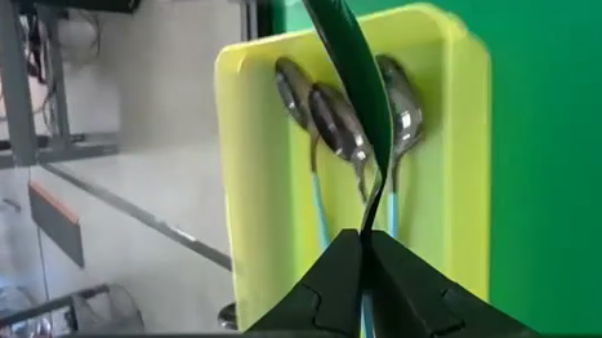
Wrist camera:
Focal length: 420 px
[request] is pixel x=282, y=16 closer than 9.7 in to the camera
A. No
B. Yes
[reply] A
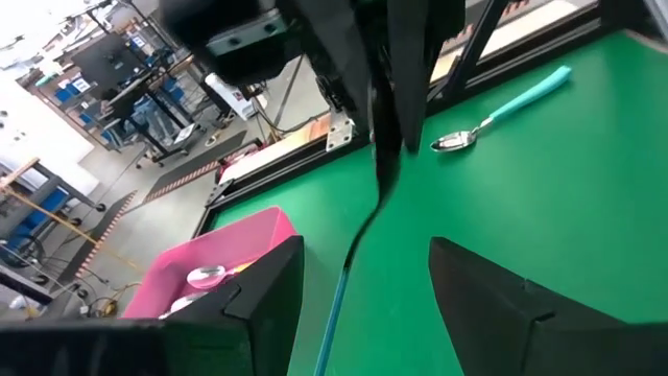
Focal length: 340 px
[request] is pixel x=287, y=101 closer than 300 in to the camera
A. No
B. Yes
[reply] B
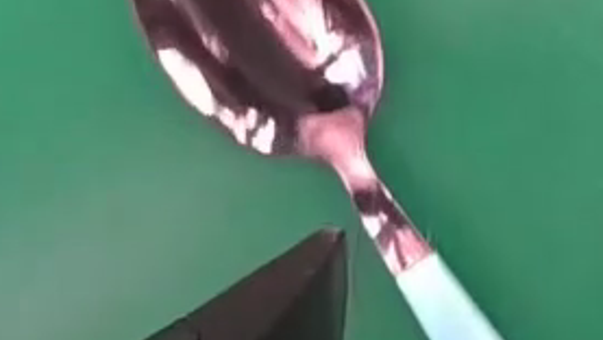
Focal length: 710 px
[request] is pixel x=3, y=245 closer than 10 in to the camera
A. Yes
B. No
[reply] A
